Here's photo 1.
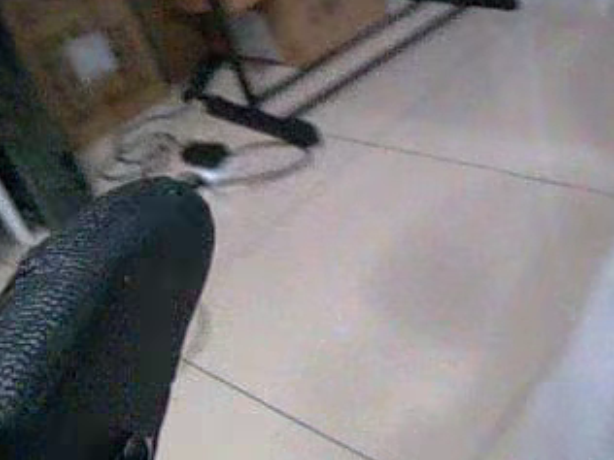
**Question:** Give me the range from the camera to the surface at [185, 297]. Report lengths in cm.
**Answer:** Depth: 9.3cm.

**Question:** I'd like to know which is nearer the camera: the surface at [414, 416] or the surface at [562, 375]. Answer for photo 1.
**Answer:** The closer one is the surface at [562, 375].

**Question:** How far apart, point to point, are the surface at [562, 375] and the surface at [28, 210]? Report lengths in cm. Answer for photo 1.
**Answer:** I'd say 119.4cm.

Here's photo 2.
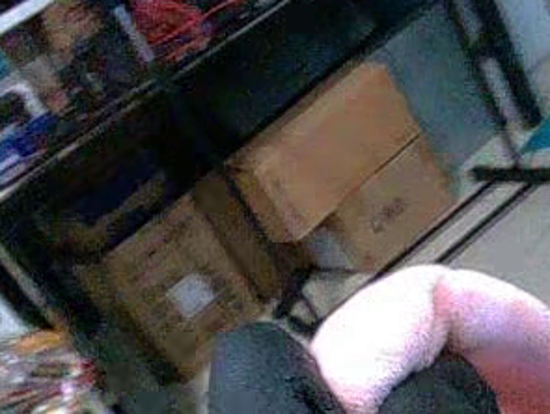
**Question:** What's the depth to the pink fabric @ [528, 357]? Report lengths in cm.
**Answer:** Looks like 9.2cm.

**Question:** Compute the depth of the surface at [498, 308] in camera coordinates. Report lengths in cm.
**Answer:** Roughly 9.1cm.

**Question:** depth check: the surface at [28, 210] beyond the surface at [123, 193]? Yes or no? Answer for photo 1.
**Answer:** Yes.

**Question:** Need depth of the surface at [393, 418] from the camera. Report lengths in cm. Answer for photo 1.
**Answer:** Estimated at 97.4cm.

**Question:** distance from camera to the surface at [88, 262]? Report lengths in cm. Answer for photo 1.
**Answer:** I'd say 7.5cm.

